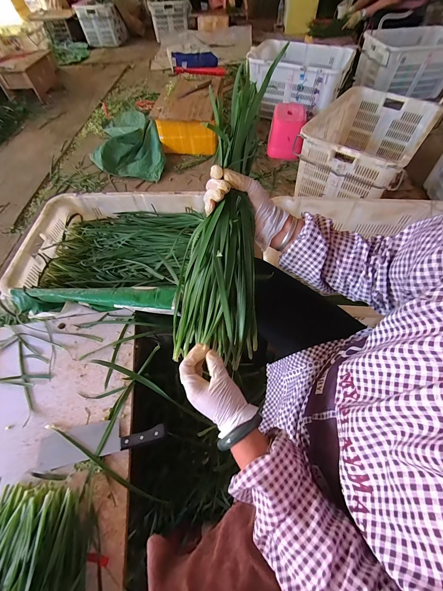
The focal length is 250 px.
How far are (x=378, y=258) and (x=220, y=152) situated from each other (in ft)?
0.982

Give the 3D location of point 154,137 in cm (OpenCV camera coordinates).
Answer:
(-51.4, -120.5, 192.9)

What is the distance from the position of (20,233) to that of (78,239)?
783 mm

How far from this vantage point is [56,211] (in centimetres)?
99.8

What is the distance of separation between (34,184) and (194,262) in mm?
2072

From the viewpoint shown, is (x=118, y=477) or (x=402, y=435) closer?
(x=402, y=435)

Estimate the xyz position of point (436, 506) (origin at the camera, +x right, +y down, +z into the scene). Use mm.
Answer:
(167, 164, 197)

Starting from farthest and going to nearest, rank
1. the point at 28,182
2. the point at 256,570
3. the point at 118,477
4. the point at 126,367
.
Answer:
1. the point at 28,182
2. the point at 126,367
3. the point at 118,477
4. the point at 256,570

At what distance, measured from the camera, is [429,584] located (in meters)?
0.186

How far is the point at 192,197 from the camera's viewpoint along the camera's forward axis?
995mm

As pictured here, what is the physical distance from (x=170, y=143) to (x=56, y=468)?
2.097 m

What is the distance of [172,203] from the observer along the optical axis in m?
1.029

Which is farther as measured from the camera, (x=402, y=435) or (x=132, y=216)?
(x=132, y=216)

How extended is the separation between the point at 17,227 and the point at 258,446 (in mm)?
1803

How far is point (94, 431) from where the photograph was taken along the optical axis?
22.02 inches

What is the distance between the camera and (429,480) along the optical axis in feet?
0.684

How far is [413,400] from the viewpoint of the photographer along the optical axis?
0.216 meters

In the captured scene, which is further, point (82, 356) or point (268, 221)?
point (82, 356)

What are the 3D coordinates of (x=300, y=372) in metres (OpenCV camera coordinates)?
(0.170, 0.166, 0.542)

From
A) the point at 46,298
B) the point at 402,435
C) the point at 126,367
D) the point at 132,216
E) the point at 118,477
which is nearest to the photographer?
the point at 402,435

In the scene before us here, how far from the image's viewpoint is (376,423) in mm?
249

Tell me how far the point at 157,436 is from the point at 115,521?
0.154 meters

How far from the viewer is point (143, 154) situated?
1.948 meters
